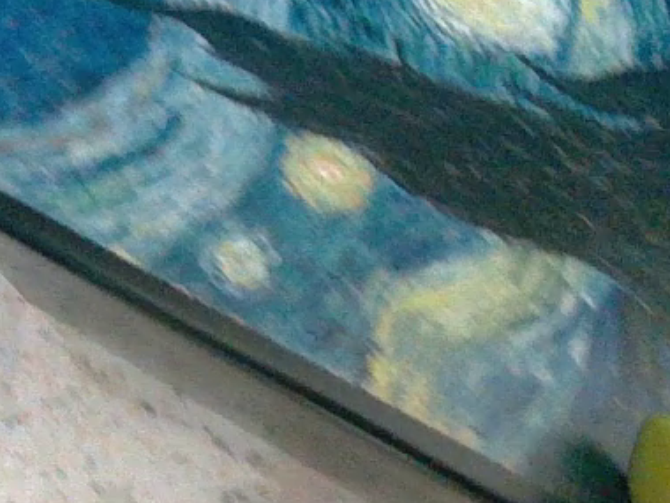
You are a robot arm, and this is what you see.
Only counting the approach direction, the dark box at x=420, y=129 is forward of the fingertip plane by 4.5 cm.
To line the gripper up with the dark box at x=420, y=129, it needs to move 2.3 cm to the right.
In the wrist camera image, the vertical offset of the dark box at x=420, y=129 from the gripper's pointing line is 2.9 cm up.
